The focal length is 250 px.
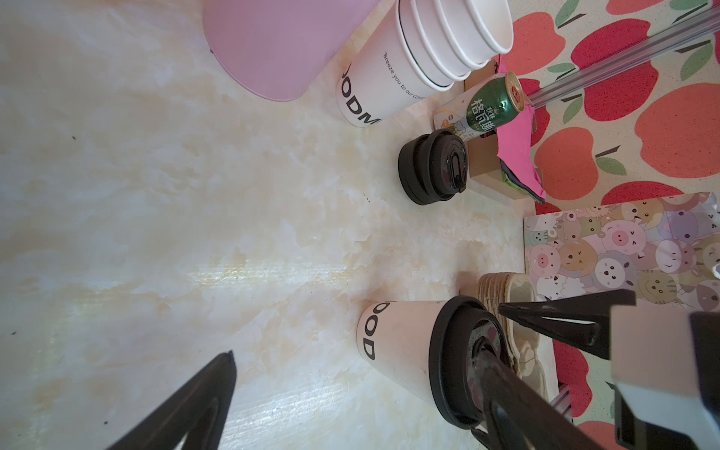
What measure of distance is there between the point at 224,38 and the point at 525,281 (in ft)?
1.485

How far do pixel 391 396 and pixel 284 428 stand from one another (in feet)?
0.418

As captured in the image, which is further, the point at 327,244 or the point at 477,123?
the point at 477,123

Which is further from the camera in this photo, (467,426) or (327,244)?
(327,244)

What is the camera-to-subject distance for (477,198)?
1.575ft

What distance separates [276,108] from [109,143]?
0.131 meters

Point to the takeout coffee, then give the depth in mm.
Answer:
(402, 342), 212 mm

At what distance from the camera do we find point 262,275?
21.9 centimetres

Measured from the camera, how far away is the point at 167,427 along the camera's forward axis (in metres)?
0.063

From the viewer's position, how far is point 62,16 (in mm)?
163

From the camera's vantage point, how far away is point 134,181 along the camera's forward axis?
17.5 cm

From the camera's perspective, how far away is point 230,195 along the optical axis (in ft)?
0.694

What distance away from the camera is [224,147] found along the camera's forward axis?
21.4cm

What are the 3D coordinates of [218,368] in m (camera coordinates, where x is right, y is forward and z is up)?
(-0.046, 0.085, -0.047)

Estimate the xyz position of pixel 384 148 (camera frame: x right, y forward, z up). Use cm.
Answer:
(4.0, 33.9, 9.0)

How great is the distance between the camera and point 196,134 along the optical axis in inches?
7.96

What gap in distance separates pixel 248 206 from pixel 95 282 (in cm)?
10.5

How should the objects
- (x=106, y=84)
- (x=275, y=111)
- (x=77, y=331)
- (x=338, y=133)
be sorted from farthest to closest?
(x=338, y=133), (x=275, y=111), (x=106, y=84), (x=77, y=331)
